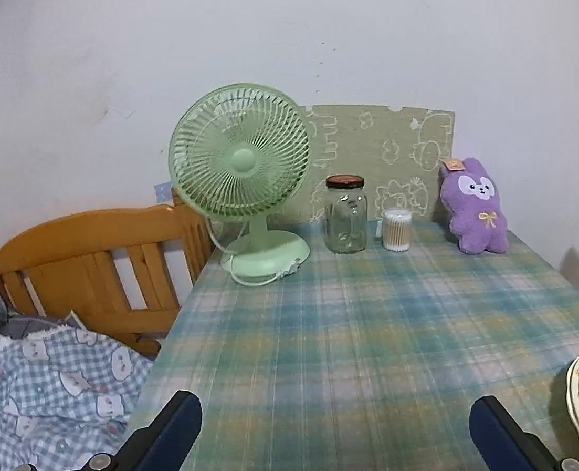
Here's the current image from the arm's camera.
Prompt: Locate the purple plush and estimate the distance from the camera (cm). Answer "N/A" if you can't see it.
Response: x=477, y=210, 56.3 centimeters

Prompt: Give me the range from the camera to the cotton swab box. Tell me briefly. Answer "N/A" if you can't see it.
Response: Maybe 58.5 centimeters.

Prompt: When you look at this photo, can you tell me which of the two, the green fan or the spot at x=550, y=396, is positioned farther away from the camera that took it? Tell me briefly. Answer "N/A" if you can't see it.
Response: The green fan.

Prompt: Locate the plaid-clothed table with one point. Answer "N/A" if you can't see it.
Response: x=357, y=355

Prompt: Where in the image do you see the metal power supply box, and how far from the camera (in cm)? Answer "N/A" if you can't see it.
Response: N/A

